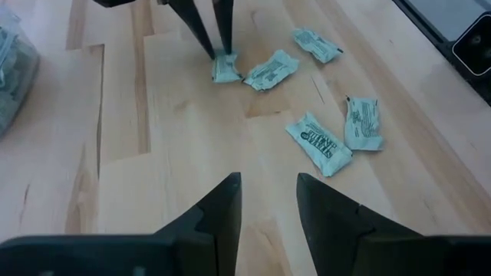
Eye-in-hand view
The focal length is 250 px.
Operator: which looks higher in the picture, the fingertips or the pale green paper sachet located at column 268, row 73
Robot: the pale green paper sachet located at column 268, row 73
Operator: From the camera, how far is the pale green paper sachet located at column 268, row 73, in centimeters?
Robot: about 25.3 centimetres
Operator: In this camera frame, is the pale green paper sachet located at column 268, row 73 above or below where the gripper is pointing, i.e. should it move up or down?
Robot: up
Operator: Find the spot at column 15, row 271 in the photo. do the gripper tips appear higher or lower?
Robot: higher
